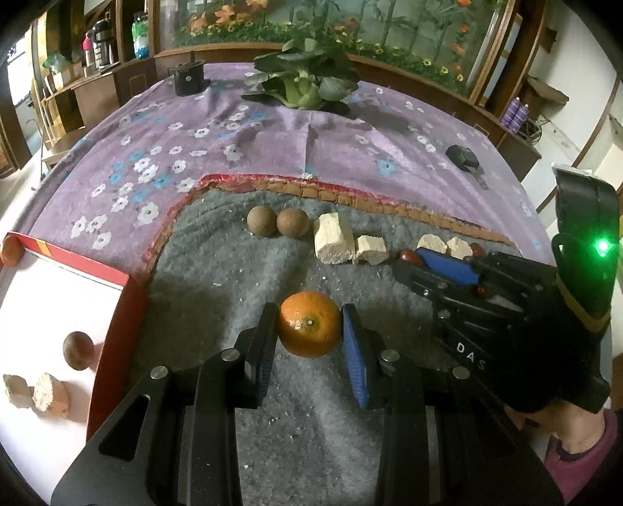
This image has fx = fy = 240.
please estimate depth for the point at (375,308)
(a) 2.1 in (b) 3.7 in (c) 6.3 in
c
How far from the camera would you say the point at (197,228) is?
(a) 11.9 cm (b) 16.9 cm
b
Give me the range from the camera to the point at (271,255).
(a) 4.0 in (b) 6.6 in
b
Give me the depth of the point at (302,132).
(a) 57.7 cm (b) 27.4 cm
b
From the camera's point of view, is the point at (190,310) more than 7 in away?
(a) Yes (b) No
b
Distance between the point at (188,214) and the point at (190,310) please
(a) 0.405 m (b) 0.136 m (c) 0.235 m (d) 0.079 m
d
